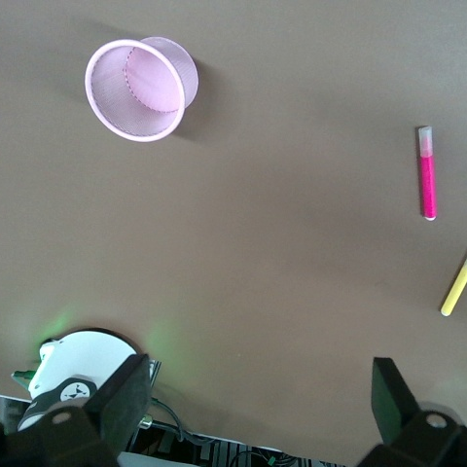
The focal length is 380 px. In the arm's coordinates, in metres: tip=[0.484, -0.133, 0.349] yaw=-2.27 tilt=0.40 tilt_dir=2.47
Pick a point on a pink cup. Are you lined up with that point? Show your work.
Pink cup: pixel (138, 89)
Spot straight below the gripper: (272, 153)
Error right in the image ~ -0.151 m
Error up in the image ~ 0.082 m
Image right, in the arm's axes = (cos(yaw), sin(yaw)) = (cos(-2.27), sin(-2.27)) = (-0.644, -0.765)
Image up, in the arm's axes = (-sin(yaw), cos(yaw)) = (0.765, -0.644)
Move = error right * image right + error up * image up = -0.151 * (-0.644, -0.765) + 0.082 * (0.765, -0.644) = (0.160, 0.063) m
Goal = tip + move = (0.484, -0.133) + (0.160, 0.063) = (0.644, -0.070) m
Length of the move = sqrt(0.160**2 + 0.063**2) = 0.172 m
Lined up (within 0.02 m)? 0.172 >= 0.02, so no
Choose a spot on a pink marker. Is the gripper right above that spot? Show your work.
Pink marker: pixel (425, 174)
Spot straight below the gripper: (272, 153)
Error right in the image ~ 0.200 m
Error up in the image ~ -0.029 m
Image right, in the arm's axes = (cos(yaw), sin(yaw)) = (cos(-2.27), sin(-2.27)) = (-0.644, -0.765)
Image up, in the arm's axes = (-sin(yaw), cos(yaw)) = (0.765, -0.644)
Move = error right * image right + error up * image up = 0.200 * (-0.644, -0.765) + (-0.029) * (0.765, -0.644) = (-0.151, -0.134) m
Goal = tip + move = (0.484, -0.133) + (-0.151, -0.134) = (0.333, -0.267) m
Length of the move = sqrt((-0.151)**2 + (-0.134)**2) = 0.202 m
Lined up (within 0.02 m)? 0.202 >= 0.02, so no
